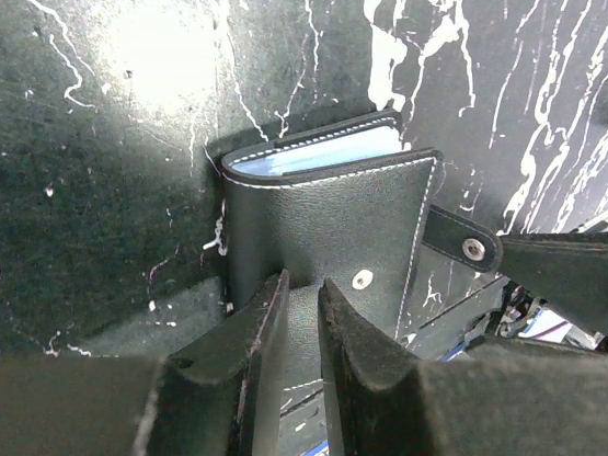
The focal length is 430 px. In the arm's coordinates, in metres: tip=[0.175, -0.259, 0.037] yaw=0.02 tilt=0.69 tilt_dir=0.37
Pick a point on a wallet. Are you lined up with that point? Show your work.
Wallet: pixel (336, 212)
Going straight down, the gripper lands at: (298, 282)
Gap right in the image: about 0.014 m
Gap up in the image: about 0.025 m
Image right, in the arm's axes = (cos(yaw), sin(yaw)) = (cos(0.02), sin(0.02)) = (1.000, 0.020)
Image up, in the arm's axes = (-sin(yaw), cos(yaw)) = (-0.020, 1.000)
Move = gap right * image right + gap up * image up = 0.014 * (1.000, 0.020) + 0.025 * (-0.020, 1.000) = (0.013, 0.025) m
New position = tip + move = (0.175, -0.259) + (0.013, 0.025) = (0.188, -0.234) m
Length of the move = sqrt(0.013^2 + 0.025^2) = 0.028 m
Lined up (within 0.02 m)? 0.028 >= 0.02, so no
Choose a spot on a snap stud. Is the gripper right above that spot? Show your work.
Snap stud: pixel (364, 278)
Going straight down, the gripper lands at: (298, 282)
Gap right in the image: about 0.028 m
Gap up in the image: about -0.010 m
Image right, in the arm's axes = (cos(yaw), sin(yaw)) = (cos(0.02), sin(0.02)) = (1.000, 0.020)
Image up, in the arm's axes = (-sin(yaw), cos(yaw)) = (-0.020, 1.000)
Move = gap right * image right + gap up * image up = 0.028 * (1.000, 0.020) + (-0.010) * (-0.020, 1.000) = (0.028, -0.009) m
New position = tip + move = (0.175, -0.259) + (0.028, -0.009) = (0.203, -0.268) m
Length of the move = sqrt(0.028^2 + (-0.009)^2) = 0.029 m
Lined up (within 0.02 m)? 0.029 >= 0.02, so no
